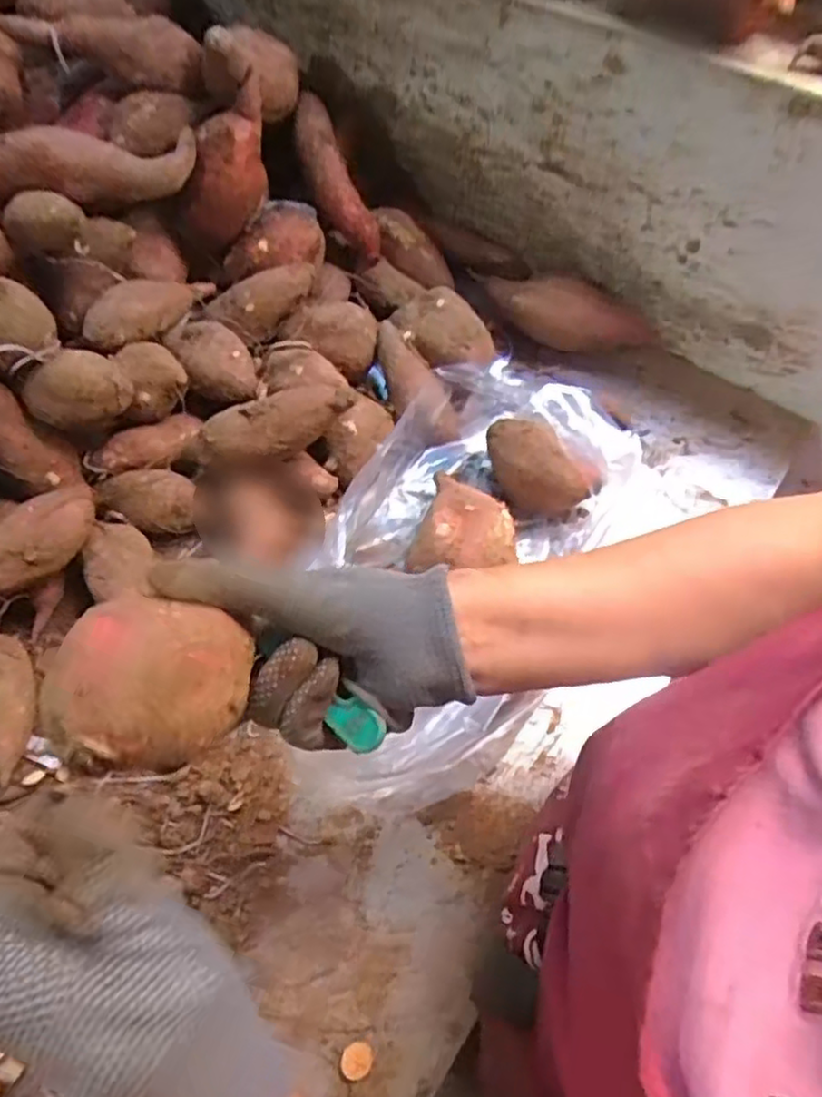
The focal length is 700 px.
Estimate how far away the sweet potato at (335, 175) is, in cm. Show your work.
Endpoints: (300, 96), (372, 260)
Physical span ≈ 16.3 cm
Apparent span = √((372 − 300)² + (260 − 96)²) = 179 px
Depth = focal length × physical span / apparent span = 700 × 16.3 / 179 = 63.7 cm
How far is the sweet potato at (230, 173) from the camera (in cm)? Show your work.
Endpoints: (253, 70), (212, 254)
Physical span ≈ 16.0 cm
Apparent span = √((253 − 212)² + (254 − 70)²) = 189 px
Depth = focal length × physical span / apparent span = 700 × 16.0 / 189 = 59.3 cm
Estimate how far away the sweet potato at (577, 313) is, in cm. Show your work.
Endpoints: (487, 295), (652, 333)
Physical span ≈ 15.8 cm
Apparent span = √((652 − 487)² + (333 − 295)²) = 169 px
Depth = focal length × physical span / apparent span = 700 × 15.8 / 169 = 65.4 cm
